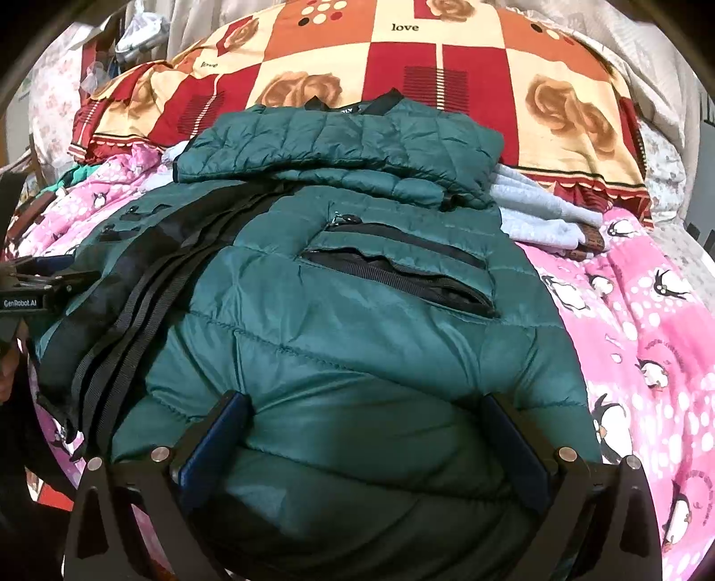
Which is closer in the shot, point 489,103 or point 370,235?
point 370,235

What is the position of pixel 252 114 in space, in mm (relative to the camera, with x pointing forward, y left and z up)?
(341, 178, 335)

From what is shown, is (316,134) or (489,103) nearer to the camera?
(316,134)

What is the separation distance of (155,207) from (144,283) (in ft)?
0.541

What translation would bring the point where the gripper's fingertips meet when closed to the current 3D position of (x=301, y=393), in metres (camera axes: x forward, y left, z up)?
(-0.033, 0.022, 0.009)

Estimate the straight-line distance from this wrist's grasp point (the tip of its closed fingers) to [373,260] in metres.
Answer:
0.069

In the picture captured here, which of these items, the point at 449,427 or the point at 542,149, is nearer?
the point at 449,427

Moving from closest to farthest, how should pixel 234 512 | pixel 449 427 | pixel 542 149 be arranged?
1. pixel 234 512
2. pixel 449 427
3. pixel 542 149

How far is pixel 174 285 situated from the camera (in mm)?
113

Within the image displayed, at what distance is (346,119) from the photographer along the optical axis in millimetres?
291

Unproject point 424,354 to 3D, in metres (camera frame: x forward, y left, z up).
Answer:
(0.108, -0.026, -0.015)

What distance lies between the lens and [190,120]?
44.6cm

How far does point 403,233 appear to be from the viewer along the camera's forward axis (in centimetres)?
17.6

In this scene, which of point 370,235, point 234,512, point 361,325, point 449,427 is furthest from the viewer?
point 370,235

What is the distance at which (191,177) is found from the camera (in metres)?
0.258

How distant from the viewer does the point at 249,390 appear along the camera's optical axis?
0.316 feet

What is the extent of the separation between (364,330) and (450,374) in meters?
0.039

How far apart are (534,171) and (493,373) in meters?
0.417

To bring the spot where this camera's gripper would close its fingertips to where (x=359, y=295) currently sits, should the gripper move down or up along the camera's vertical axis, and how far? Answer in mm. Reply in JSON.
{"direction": "up", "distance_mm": 46}

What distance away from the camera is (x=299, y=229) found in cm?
16.3

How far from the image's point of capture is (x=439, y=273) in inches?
5.82

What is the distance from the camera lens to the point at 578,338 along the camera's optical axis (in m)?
0.157

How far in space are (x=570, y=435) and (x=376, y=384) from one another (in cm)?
8.4

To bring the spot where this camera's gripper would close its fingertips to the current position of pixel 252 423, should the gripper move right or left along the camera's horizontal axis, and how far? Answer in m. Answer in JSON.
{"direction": "left", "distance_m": 0.041}

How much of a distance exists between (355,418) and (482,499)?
54mm

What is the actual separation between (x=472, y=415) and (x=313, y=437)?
62 millimetres

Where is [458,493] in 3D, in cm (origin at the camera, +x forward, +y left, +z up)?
(7.4, -3.3, -5.9)
